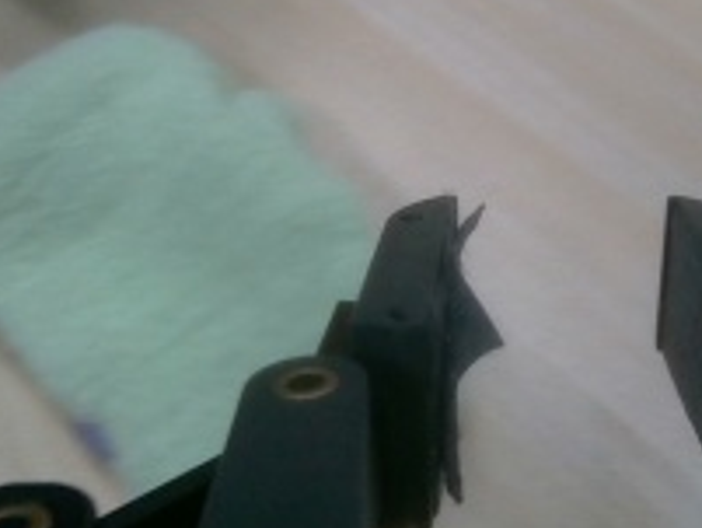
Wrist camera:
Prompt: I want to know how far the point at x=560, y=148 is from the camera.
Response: It's 16.5 cm away.

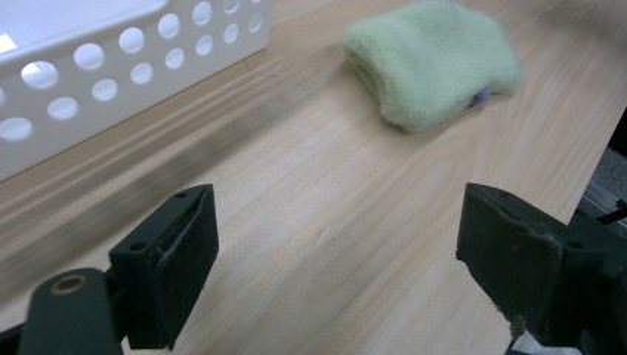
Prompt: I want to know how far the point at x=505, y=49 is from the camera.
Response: It's 19.7 cm away.

